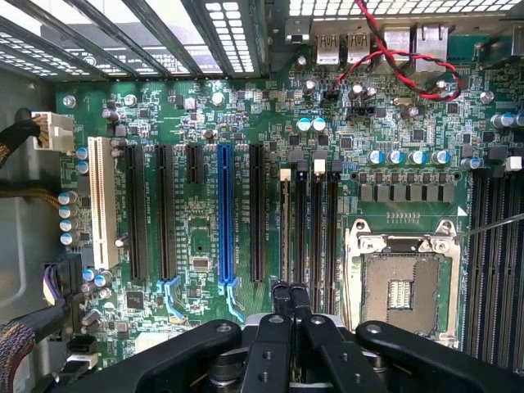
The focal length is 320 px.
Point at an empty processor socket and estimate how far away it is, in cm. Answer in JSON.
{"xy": [401, 282], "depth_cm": 21.3}
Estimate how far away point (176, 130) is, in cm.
21.2
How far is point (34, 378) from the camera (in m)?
0.21
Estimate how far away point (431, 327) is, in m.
0.21
